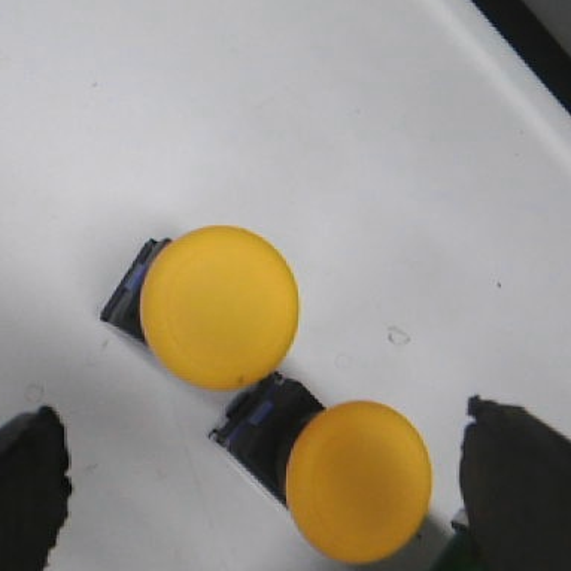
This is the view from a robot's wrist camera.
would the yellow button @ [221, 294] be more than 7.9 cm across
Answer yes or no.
No
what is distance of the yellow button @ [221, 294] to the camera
Somewhere near 17.2 cm.
